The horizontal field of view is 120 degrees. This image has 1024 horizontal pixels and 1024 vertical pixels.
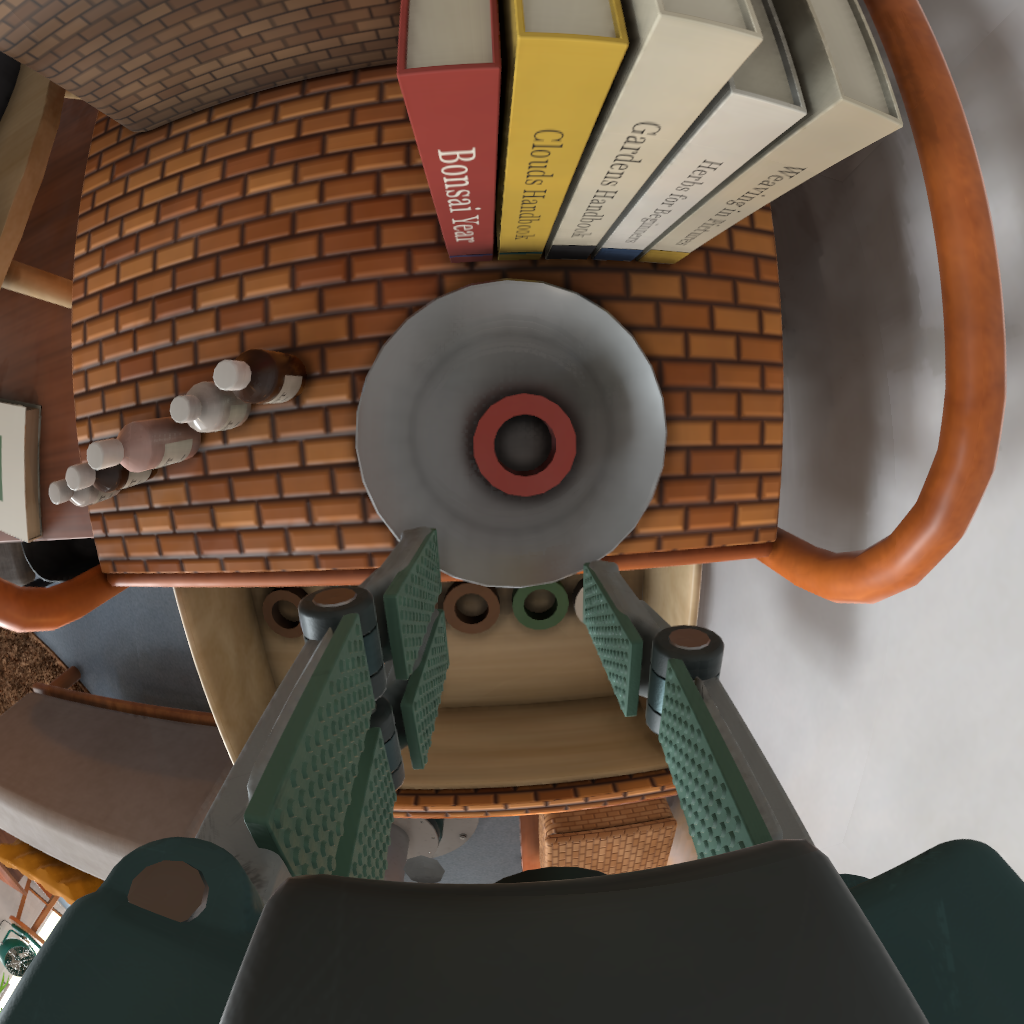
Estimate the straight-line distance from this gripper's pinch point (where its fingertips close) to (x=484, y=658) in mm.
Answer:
263

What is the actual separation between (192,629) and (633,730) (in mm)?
360

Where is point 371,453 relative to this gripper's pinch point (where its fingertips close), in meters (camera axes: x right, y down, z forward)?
(-0.064, -0.065, 0.041)

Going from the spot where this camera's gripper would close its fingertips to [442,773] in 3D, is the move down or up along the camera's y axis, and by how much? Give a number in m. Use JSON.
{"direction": "down", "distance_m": 0.164}

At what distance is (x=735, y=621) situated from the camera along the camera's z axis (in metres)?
0.613

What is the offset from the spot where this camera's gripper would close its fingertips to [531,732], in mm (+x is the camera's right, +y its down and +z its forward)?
(16, 149, 217)

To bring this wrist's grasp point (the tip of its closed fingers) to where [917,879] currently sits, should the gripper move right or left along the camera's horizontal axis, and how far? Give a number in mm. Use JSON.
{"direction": "right", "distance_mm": 40}

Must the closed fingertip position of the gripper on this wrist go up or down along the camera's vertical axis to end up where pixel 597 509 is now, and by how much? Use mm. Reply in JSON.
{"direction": "up", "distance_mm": 40}

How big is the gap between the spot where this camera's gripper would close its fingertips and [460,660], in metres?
0.266

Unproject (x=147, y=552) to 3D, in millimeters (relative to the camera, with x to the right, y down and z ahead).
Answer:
(-218, 24, 236)

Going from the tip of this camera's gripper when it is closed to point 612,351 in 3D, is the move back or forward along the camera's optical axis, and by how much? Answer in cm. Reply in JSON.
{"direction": "forward", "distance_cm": 3.9}

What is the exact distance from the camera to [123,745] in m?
0.829

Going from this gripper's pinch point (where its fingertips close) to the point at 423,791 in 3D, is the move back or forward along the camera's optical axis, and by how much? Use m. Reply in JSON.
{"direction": "forward", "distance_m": 0.157}

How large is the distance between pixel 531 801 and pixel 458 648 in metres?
0.148

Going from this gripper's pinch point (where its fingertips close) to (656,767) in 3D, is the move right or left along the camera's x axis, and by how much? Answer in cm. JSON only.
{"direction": "right", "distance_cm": 11.2}

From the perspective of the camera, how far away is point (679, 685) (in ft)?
0.341

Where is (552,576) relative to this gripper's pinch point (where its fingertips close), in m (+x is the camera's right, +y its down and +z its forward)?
(0.018, -0.009, 0.055)

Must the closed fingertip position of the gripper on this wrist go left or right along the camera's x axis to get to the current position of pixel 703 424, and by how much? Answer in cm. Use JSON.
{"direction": "right", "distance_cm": 9.7}

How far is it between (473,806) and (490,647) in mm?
141

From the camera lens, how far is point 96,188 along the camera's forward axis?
0.179 metres
